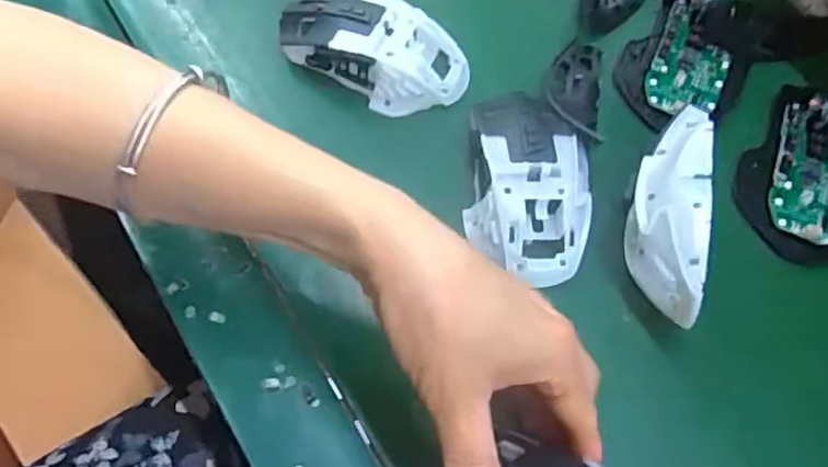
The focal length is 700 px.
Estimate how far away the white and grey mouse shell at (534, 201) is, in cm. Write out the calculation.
Edges: (529, 95), (529, 283)
Real span ≈ 10.2 cm
Span in the image = 283 − 95 = 188 px
Depth = focal length × real span ÷ span in the image = 700 × 10.2 ÷ 188 = 38.0 cm
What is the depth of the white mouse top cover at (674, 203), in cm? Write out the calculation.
Edges: (691, 104), (670, 319)
Real span ≈ 11.0 cm
Span in the image = √((691 − 670)² + (319 − 104)²) = 216 px
Depth = focal length × real span ÷ span in the image = 700 × 11.0 ÷ 216 = 35.6 cm
